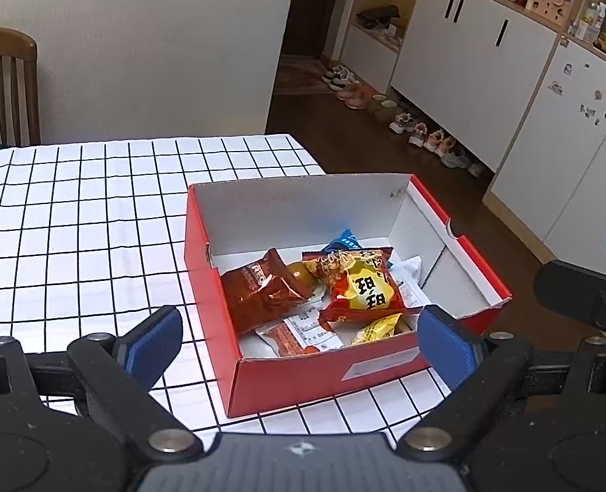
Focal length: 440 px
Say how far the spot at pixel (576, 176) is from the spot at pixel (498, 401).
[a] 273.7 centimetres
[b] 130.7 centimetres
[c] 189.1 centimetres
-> c
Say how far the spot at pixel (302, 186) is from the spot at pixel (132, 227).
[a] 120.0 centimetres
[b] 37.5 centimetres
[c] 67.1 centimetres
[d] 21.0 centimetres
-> d
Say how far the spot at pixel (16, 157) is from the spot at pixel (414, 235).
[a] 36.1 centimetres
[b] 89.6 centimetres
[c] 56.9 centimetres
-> c
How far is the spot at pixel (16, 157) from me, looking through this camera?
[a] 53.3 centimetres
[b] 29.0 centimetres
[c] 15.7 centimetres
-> a
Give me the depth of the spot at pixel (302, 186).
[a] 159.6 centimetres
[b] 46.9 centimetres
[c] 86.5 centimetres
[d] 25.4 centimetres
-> b
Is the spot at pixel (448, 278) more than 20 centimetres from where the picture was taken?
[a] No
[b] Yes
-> b
